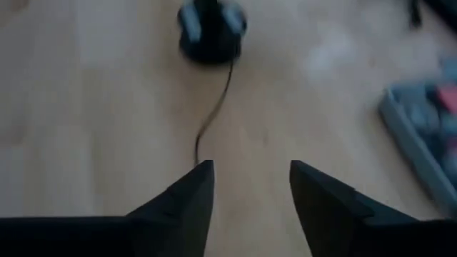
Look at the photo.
required lateral move for the small black spool: left
the small black spool height off gripper centerline, wrist view (cm; use signs: + is up): 7.6
TCP advance needed to reach the small black spool (cm): 14.7
